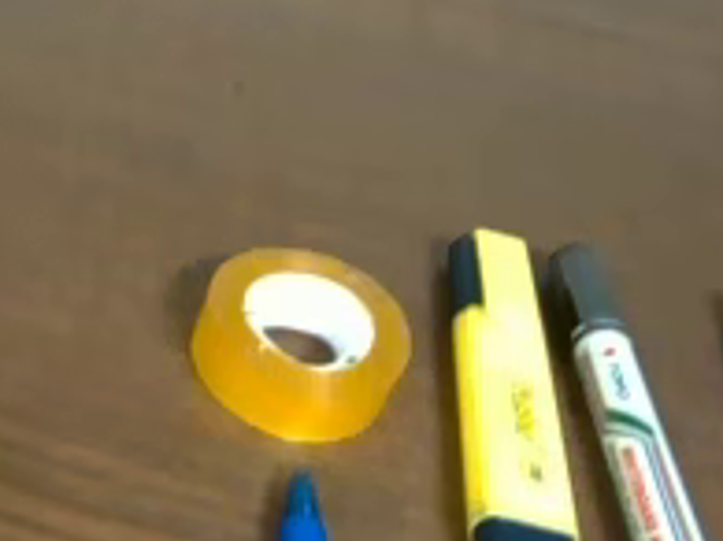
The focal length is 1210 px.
If I'm looking through this camera, how far away is pixel column 572, row 483, in cm?
34.7 cm
In this picture, how far from the camera is pixel column 179, row 235, in cm?
36.5 cm
Please verify whether the lens is less than 100 cm from pixel column 676, row 9. Reply YES or NO.
YES
Of pixel column 491, row 335 and pixel column 291, row 57, is the latter farther from the camera? Reply YES or NO.
YES
please estimate depth for pixel column 68, row 231
(Unit: cm)
34.9 cm
